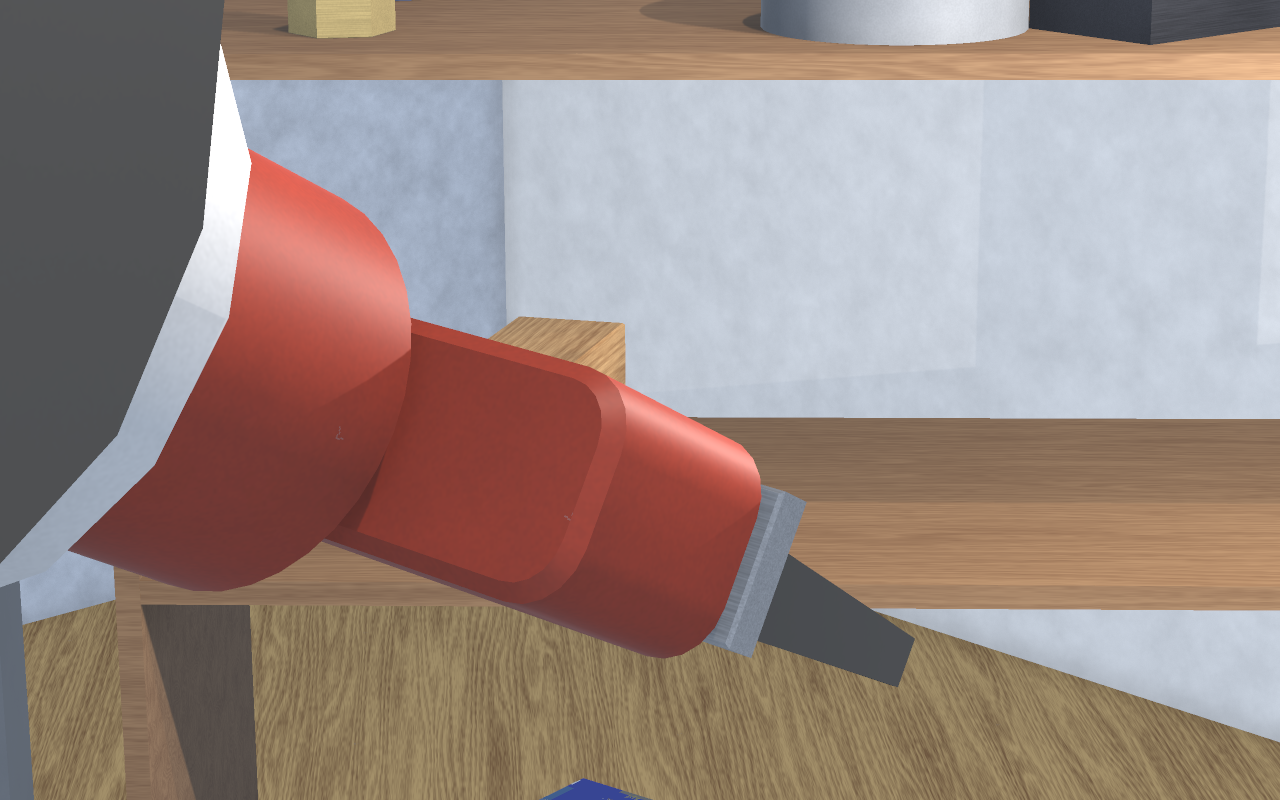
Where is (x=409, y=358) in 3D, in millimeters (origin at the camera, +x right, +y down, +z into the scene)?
(-27, -5, 327)

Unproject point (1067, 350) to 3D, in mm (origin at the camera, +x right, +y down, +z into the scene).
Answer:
(524, -61, 3449)

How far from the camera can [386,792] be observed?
10.472 ft

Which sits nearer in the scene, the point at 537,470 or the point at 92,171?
the point at 92,171

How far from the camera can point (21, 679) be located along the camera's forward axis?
1408 mm

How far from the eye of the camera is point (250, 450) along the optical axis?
1.017ft

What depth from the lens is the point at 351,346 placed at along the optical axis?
318 millimetres

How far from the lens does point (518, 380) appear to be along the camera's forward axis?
0.321m

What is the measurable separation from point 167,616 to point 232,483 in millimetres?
936

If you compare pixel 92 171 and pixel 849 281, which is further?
pixel 849 281

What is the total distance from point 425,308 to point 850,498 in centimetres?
287.3

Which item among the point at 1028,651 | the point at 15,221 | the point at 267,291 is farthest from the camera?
the point at 1028,651

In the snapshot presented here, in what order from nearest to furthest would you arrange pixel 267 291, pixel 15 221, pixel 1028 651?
1. pixel 15 221
2. pixel 267 291
3. pixel 1028 651

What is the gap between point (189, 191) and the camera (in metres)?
0.265

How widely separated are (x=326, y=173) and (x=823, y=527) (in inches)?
109.53

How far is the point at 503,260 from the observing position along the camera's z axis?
4202mm

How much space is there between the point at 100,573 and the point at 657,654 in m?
3.555

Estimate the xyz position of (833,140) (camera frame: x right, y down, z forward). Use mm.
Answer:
(252, -338, 3670)

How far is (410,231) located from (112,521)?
12.394ft

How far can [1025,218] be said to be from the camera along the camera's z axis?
3.459 meters

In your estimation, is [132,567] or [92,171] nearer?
[92,171]

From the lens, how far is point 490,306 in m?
4.202

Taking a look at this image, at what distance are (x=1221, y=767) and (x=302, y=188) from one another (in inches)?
119.84
